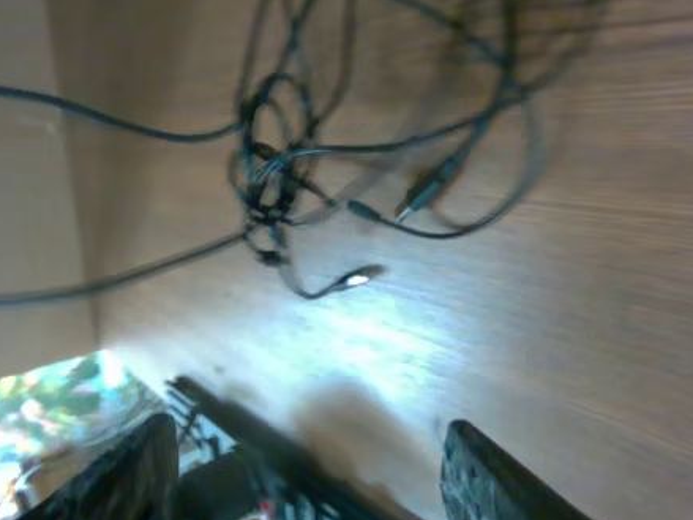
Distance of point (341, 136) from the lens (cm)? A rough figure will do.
Roughly 36 cm from the viewpoint.
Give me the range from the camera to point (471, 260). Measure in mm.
Its depth is about 302 mm.
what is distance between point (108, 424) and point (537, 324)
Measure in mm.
Straight line: 2702 mm.
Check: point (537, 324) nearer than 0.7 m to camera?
Yes.
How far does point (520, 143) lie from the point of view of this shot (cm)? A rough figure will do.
I'd say 27 cm.
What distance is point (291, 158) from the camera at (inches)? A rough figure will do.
About 16 in.
